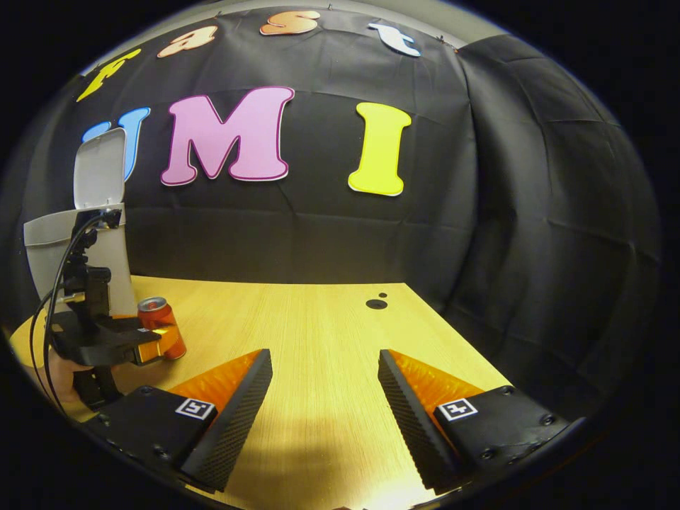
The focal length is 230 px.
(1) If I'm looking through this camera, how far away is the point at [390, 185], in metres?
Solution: About 0.636 metres.
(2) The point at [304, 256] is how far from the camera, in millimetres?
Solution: About 643 millimetres.
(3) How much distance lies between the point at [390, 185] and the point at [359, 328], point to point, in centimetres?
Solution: About 46.2 centimetres.
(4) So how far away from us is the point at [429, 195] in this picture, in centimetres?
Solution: About 68.5 centimetres.
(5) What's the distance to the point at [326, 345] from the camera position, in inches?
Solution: About 15.1 inches.
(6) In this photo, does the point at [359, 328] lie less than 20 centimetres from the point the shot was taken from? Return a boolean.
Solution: False
